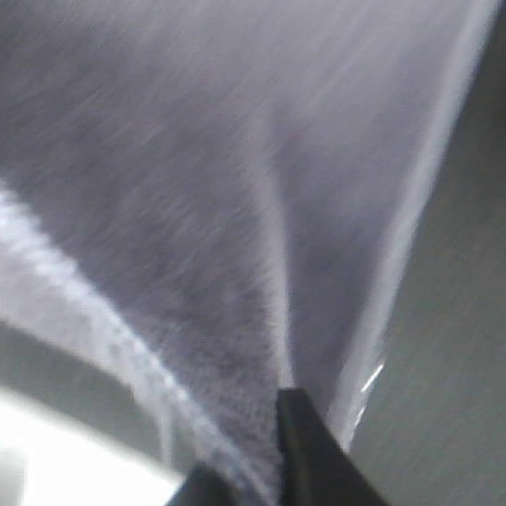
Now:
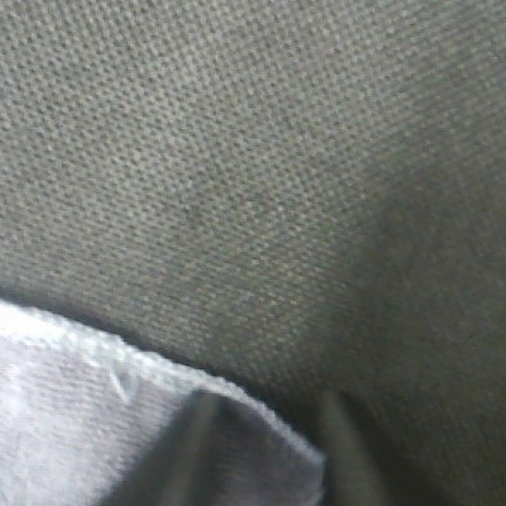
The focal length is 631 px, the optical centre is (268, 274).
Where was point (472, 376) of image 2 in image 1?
out of view
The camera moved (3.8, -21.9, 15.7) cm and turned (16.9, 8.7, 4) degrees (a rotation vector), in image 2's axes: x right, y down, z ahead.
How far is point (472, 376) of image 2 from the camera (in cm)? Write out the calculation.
Same point in image 1: out of view, so can't triangulate
Depth ≈ 12.6 cm
